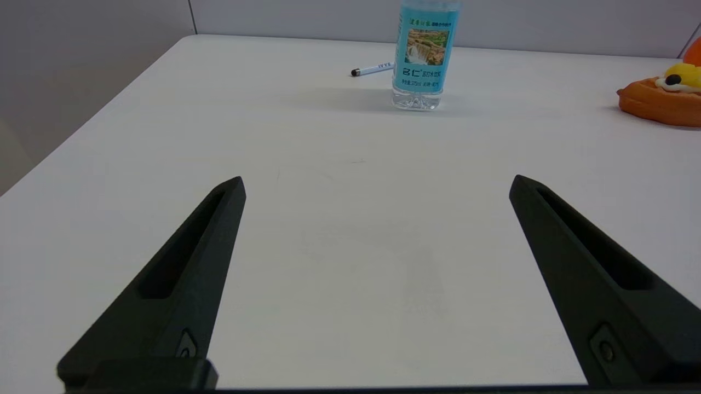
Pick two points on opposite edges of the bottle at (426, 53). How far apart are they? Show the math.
Real size ≈ 5.5 cm
Opposite edges: (396, 50), (449, 56)
Size in pixels = sqrt((449 - 396)^2 + (56 - 50)^2) = 53 px
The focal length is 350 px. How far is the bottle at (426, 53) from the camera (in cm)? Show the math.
Distance = focal length * real size / size in pixels = 350 * 5.5 / 53 = 36.3 cm
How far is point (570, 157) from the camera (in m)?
0.347
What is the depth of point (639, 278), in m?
0.077
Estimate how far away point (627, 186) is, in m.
0.314
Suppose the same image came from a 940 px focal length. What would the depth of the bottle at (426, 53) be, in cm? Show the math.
Distance = focal length * real size / size in pixels = 940 * 5.5 / 53 = 97.5 cm
